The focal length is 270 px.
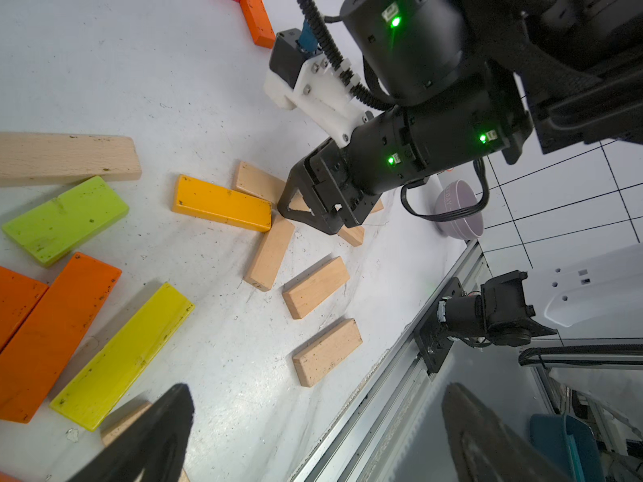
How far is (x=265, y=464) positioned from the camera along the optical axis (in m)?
0.229

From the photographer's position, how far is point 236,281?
25.2 centimetres

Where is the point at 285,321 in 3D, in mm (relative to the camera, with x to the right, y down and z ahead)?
(-37, 78, 278)

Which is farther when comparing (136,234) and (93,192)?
(136,234)

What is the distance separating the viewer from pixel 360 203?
0.234 metres

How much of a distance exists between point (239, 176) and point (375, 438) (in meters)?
0.315

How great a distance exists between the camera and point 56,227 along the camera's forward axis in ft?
0.545

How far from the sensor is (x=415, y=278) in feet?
1.535

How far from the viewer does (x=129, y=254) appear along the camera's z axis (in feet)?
0.658

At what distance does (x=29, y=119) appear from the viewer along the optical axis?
0.181 m

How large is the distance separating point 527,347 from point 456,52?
778 millimetres

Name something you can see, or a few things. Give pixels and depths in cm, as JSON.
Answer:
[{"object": "green block", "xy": [66, 219], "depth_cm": 17.0}, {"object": "yellow block", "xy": [121, 358], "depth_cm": 17.2}]

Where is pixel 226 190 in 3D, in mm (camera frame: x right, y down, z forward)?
(-90, -45, 253)

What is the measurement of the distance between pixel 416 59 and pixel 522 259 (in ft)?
2.217

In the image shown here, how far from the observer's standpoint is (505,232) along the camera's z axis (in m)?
0.656

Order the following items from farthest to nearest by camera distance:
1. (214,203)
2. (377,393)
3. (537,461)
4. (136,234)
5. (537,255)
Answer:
(537,255)
(377,393)
(214,203)
(136,234)
(537,461)

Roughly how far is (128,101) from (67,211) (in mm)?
110

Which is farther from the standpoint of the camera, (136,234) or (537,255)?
(537,255)
